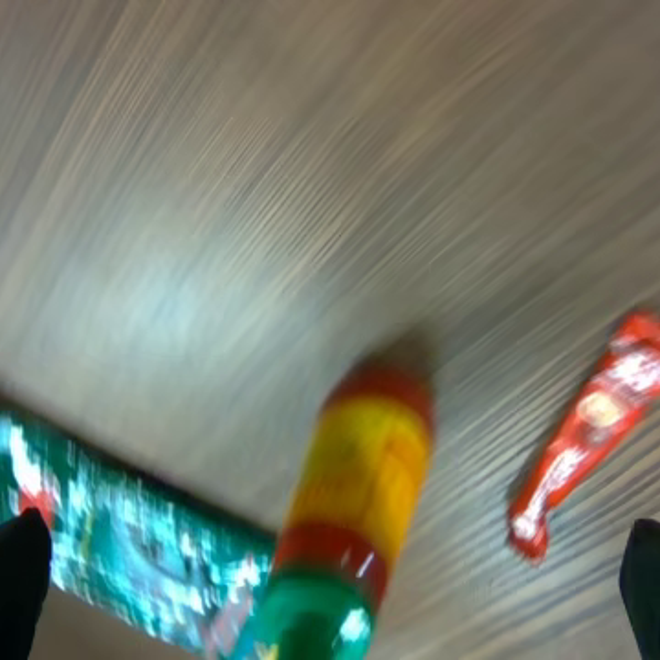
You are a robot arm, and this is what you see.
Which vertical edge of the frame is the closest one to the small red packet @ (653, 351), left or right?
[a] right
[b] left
[a]
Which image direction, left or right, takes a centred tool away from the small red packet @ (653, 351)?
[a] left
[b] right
[a]
